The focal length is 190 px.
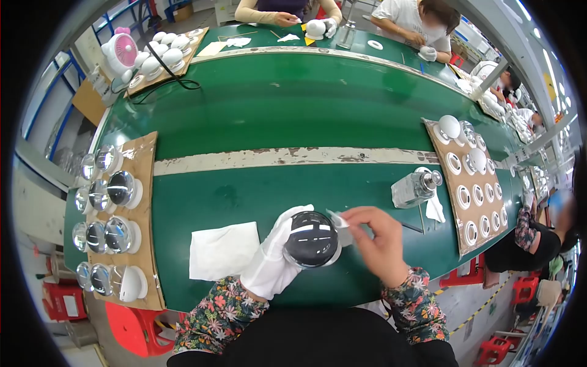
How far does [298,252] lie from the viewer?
0.228 metres

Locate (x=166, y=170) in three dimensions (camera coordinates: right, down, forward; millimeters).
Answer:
(-320, -47, 348)

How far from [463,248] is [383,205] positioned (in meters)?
0.298

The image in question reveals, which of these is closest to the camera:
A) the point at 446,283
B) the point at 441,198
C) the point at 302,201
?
the point at 302,201

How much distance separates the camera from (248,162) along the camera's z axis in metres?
0.377

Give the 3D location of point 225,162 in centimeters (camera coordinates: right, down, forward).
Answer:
(-16.9, -6.0, 37.2)

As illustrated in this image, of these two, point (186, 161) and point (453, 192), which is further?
point (453, 192)

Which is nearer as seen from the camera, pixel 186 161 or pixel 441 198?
pixel 186 161

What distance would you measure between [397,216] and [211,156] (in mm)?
437

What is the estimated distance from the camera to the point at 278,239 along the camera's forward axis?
0.704 ft

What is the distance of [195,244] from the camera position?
30.7 centimetres

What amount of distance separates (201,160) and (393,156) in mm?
454

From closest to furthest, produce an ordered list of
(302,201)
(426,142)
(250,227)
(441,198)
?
1. (250,227)
2. (302,201)
3. (441,198)
4. (426,142)

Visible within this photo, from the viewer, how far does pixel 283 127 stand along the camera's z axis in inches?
47.58

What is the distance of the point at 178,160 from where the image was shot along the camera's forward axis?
14.26 inches

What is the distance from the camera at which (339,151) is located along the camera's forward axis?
0.413 m

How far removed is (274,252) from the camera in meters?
0.217

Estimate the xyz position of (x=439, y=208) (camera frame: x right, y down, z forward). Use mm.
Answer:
(356, 46, 403)

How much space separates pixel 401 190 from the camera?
0.356 meters

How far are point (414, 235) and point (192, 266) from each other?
1.586 feet

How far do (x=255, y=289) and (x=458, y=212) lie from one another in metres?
0.540

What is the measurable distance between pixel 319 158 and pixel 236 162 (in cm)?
17.6

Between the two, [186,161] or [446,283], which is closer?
[186,161]
